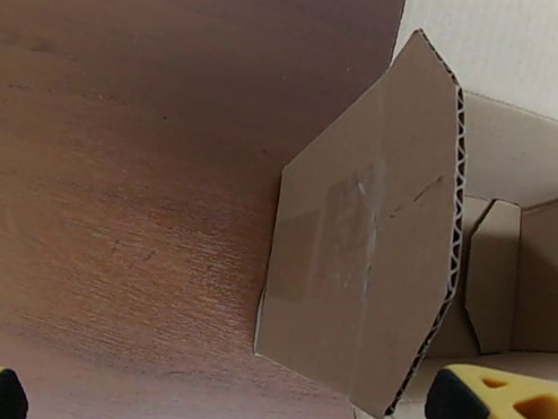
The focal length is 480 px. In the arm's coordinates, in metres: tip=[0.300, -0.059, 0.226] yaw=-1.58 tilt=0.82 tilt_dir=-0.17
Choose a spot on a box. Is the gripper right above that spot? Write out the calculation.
Box: at (490, 214)
Spot straight below the gripper: (174, 339)
Gap right in the image ≈ 0.265 m
Gap up in the image ≈ 0.089 m
Image right, in the arm's axes = (cos(yaw), sin(yaw)) = (cos(-1.58), sin(-1.58)) = (-0.009, -1.000)
Image up, in the arm's axes = (-sin(yaw), cos(yaw)) = (1.000, -0.009)
Move = gap right * image right + gap up * image up = 0.265 * (-0.009, -1.000) + 0.089 * (1.000, -0.009) = (0.087, -0.266) m
Goal = tip + move = (0.300, -0.059) + (0.087, -0.266) = (0.387, -0.325) m
Length of the move = sqrt(0.087^2 + (-0.266)^2) = 0.280 m
Lined up (within 0.02 m)? 0.280 >= 0.02, so no
